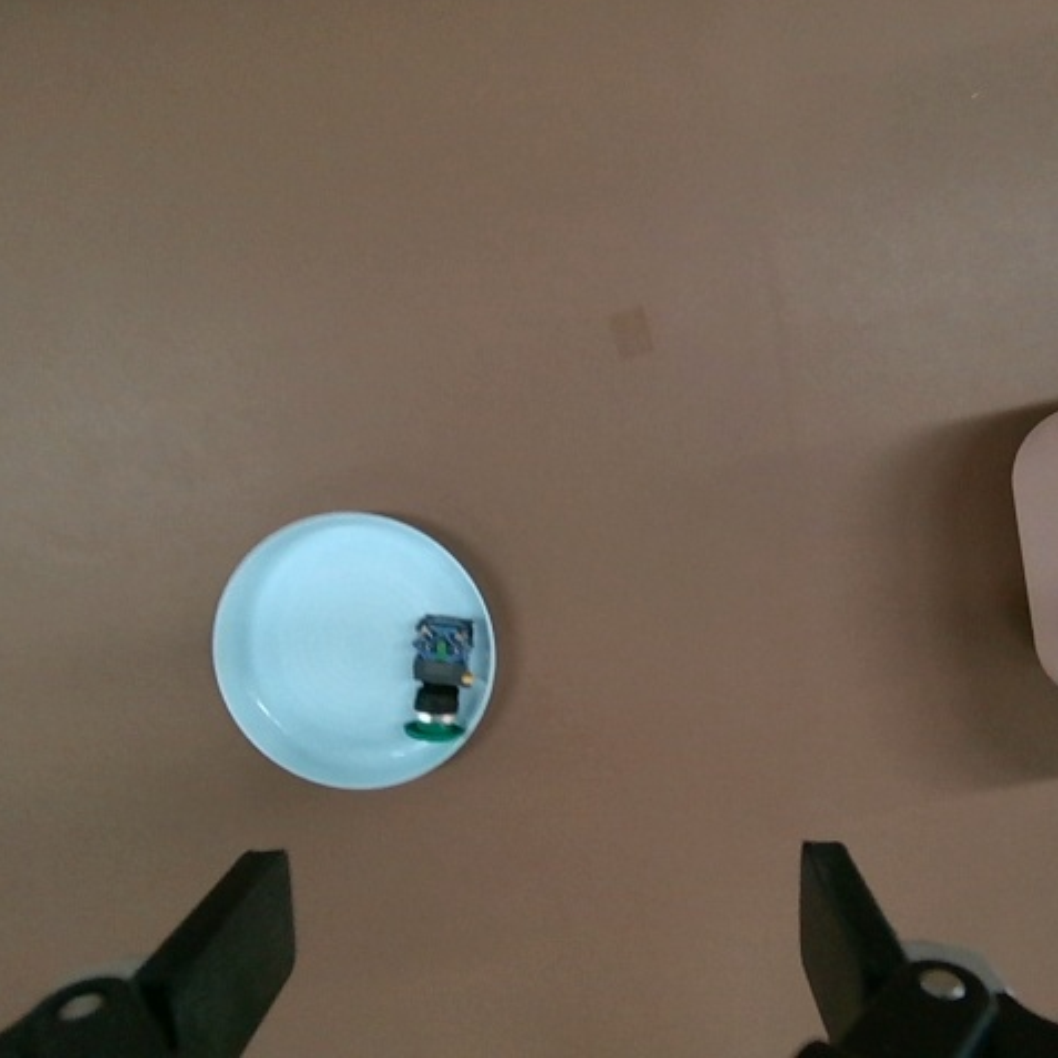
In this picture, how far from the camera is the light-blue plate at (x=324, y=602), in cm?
57.4

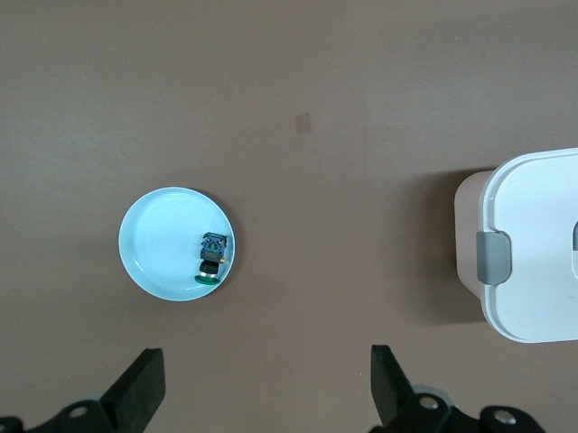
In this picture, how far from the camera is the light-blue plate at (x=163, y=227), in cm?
56.5

